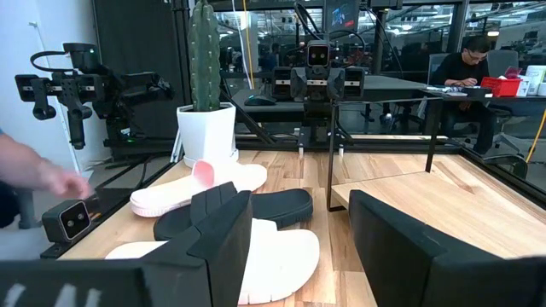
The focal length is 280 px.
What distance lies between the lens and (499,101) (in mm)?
2171

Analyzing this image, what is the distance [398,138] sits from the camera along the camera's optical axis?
83.0cm

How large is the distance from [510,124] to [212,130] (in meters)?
3.887

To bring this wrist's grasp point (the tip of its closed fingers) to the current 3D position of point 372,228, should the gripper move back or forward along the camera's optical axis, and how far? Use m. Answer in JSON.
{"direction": "back", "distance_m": 0.024}

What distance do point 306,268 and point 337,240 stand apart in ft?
0.326

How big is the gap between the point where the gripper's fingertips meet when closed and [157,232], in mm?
334

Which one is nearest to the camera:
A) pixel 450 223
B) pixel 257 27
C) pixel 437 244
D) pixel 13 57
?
pixel 437 244

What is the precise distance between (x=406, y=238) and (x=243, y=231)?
1.87 inches

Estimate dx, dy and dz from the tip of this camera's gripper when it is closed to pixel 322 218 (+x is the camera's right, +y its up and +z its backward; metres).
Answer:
(0.062, -0.086, -0.342)

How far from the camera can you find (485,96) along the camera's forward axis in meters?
2.140

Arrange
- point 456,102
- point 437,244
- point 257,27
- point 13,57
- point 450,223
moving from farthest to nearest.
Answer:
1. point 257,27
2. point 456,102
3. point 13,57
4. point 450,223
5. point 437,244

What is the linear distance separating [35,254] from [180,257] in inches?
18.68

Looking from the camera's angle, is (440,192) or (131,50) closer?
(440,192)

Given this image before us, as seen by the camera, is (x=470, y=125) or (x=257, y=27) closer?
(x=470, y=125)

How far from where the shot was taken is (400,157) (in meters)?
0.711

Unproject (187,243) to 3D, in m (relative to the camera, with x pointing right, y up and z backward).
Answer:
(-0.021, -0.021, -0.065)

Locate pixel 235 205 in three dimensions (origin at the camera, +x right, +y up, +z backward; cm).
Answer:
(-1.4, -1.7, -8.9)

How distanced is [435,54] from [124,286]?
3.736m

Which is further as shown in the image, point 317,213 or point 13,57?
point 13,57

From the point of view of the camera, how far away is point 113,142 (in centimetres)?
82.9

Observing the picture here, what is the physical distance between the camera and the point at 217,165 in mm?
506

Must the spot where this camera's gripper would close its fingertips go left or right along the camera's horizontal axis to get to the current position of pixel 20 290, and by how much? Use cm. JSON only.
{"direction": "left", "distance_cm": 4.5}

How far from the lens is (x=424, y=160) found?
2.261 feet

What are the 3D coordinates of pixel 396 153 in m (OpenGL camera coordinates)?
(0.315, 0.001, -0.740)

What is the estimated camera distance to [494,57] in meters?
2.526

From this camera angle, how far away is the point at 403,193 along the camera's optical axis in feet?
1.414

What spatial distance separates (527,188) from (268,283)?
535mm
